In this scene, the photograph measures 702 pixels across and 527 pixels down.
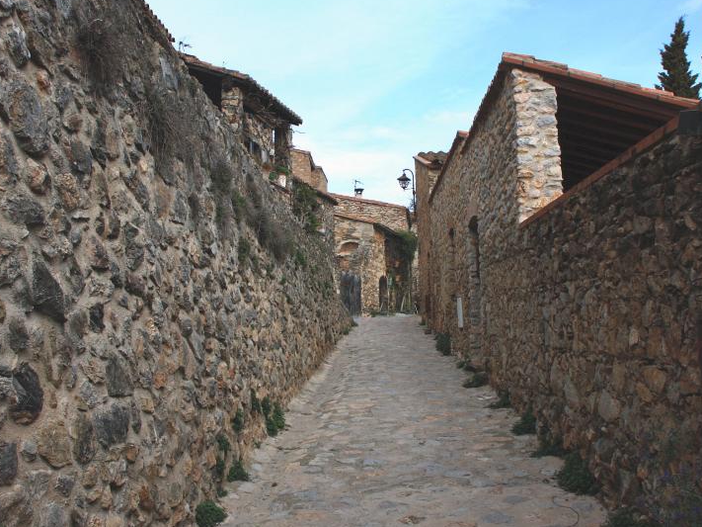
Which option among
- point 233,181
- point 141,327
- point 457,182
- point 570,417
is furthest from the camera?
point 457,182

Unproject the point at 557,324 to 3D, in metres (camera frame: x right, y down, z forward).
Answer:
(1.96, 0.58, 5.77)

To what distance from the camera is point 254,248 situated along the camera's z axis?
24.5ft

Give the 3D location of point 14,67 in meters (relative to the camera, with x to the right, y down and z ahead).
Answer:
(-1.59, -0.92, 2.88)

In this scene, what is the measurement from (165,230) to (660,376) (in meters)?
3.51

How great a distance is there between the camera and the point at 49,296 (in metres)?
2.87

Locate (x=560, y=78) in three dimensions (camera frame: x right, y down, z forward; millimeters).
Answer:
(2474, -2180, 7234)

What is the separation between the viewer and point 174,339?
4.42 m

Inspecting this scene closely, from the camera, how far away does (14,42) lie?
114 inches

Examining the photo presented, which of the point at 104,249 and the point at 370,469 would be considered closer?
the point at 104,249

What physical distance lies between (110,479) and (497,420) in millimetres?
4949

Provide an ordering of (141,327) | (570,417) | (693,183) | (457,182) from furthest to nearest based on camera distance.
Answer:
(457,182)
(570,417)
(141,327)
(693,183)

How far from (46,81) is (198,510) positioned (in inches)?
120

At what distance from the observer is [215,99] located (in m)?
13.8

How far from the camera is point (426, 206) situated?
1979cm

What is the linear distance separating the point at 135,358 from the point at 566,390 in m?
3.75

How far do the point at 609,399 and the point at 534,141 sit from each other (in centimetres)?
375

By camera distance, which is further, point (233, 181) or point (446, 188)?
point (446, 188)

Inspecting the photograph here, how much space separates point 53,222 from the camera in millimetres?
3020

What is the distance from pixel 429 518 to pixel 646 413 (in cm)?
168

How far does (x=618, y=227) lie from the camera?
4314 mm

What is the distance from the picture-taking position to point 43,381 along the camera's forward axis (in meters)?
2.74

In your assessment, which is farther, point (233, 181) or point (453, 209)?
point (453, 209)
